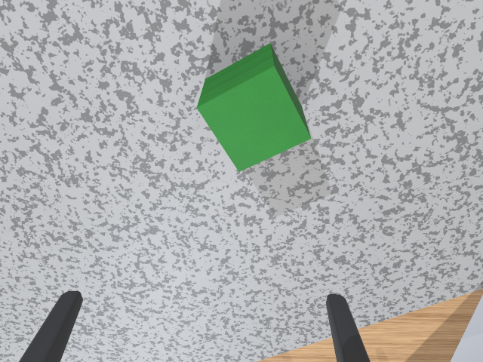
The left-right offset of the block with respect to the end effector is 17 millimeters to the right.
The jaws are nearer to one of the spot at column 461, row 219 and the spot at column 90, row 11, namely the spot at column 90, row 11.
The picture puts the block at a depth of 185 millimeters.
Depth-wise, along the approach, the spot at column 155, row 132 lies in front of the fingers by 141 millimeters.
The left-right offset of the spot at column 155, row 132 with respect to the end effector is 44 millimeters to the left.
